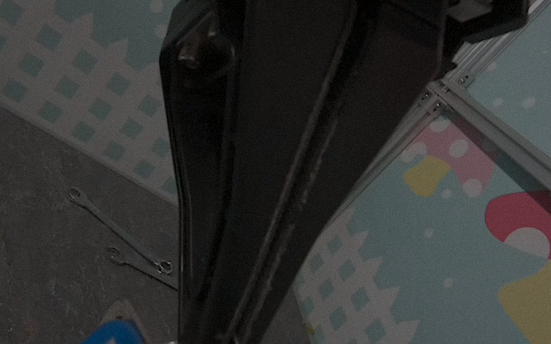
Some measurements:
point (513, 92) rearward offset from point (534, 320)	6 inches.
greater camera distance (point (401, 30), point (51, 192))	Point (51, 192).
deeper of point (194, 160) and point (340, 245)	Point (340, 245).
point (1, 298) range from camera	17 inches.
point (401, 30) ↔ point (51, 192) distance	22 inches.
